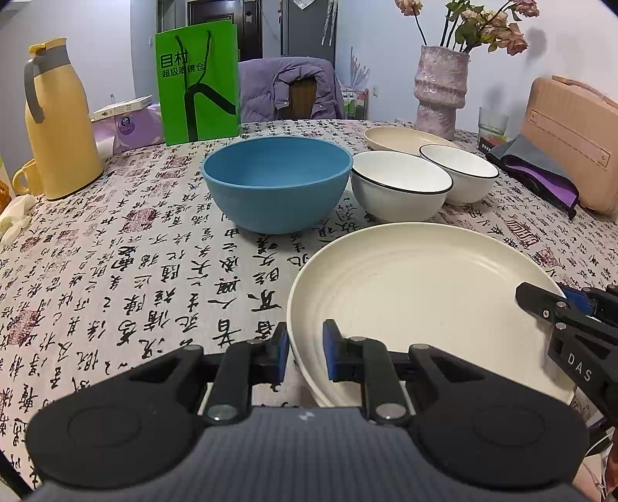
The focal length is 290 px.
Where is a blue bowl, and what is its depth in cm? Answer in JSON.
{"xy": [299, 195], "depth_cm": 22.9}
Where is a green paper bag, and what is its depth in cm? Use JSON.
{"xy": [196, 58], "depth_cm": 46.8}
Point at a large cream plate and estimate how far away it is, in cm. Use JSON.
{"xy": [402, 285], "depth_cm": 21.3}
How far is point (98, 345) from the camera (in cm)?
17.9
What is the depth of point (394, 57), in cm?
142.3
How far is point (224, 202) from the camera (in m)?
0.245
